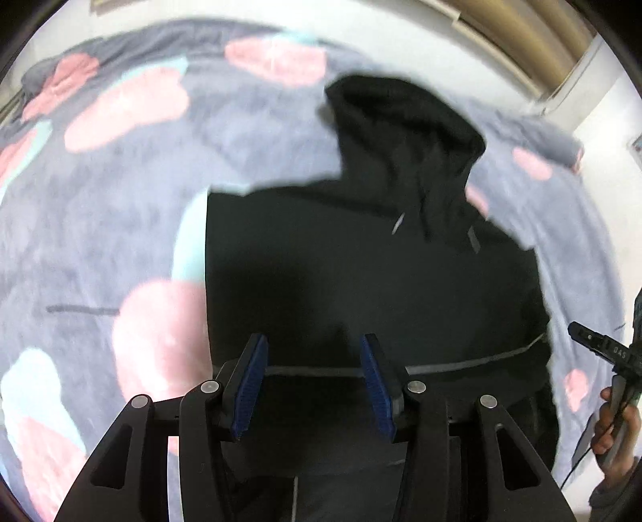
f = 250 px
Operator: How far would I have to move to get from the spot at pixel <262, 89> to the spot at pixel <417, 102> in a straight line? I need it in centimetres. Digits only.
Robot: 24.9
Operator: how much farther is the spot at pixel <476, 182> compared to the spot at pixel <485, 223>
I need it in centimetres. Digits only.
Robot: 6.6
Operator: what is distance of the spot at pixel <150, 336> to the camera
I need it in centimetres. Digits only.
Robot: 17.3
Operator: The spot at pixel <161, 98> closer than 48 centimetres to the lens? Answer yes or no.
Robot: yes
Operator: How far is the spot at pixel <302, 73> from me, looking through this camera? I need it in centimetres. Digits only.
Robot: 35.9
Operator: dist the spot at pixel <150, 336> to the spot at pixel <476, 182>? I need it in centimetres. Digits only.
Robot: 54.0
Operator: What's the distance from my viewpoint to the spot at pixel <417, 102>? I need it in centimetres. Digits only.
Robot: 29.6
